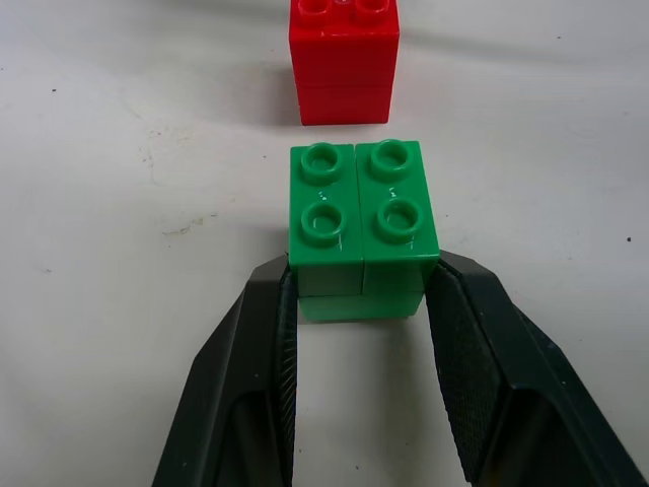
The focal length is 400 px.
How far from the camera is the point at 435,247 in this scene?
84 millimetres

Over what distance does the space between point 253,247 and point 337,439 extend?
0.202 feet

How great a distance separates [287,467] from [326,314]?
0.045m

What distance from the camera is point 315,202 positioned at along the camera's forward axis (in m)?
0.089

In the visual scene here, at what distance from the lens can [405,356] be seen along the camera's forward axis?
0.106 meters

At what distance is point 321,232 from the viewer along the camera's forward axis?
0.085m

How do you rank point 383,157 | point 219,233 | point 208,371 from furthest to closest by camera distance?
point 219,233 → point 383,157 → point 208,371

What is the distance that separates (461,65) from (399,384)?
12.1 cm

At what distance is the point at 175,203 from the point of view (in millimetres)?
139

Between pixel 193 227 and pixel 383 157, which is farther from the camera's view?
pixel 193 227

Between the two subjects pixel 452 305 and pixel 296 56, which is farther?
pixel 296 56

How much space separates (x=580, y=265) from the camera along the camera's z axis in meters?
0.117

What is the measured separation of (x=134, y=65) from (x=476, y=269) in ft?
0.534

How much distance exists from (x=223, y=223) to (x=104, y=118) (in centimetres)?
7.4

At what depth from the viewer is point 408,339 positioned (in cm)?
10.7

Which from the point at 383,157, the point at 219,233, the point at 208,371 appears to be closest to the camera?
the point at 208,371

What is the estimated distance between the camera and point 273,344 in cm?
6.7

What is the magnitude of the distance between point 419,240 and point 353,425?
5.2 cm

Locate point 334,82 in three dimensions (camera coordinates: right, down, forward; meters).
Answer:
(0.003, -0.051, 0.127)

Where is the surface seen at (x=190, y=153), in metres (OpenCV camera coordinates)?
(-0.050, -0.034, 0.148)

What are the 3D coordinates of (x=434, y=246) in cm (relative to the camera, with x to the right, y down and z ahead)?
(2.3, 0.0, 8.5)

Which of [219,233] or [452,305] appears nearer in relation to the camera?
[452,305]

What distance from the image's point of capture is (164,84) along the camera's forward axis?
163 millimetres
